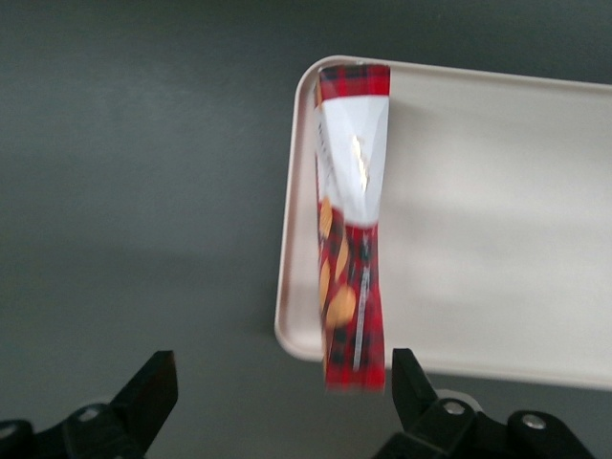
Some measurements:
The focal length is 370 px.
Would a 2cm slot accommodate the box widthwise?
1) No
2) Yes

1

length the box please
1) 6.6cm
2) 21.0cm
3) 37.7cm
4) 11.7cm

2

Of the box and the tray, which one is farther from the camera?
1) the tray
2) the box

1

